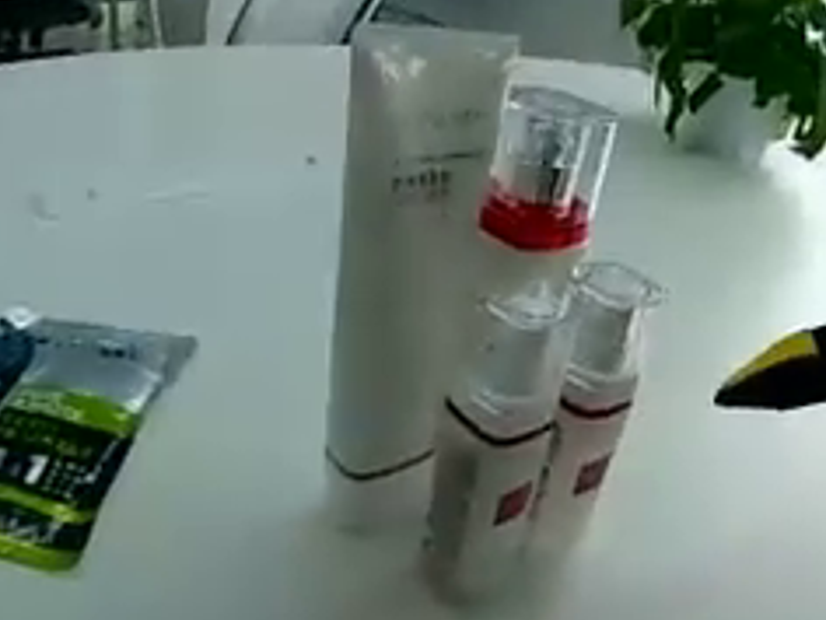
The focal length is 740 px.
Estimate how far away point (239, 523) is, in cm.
27.3
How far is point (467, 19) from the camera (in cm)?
315.6
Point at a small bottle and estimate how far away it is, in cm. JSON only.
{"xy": [491, 443], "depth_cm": 22.0}
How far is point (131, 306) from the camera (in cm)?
37.8
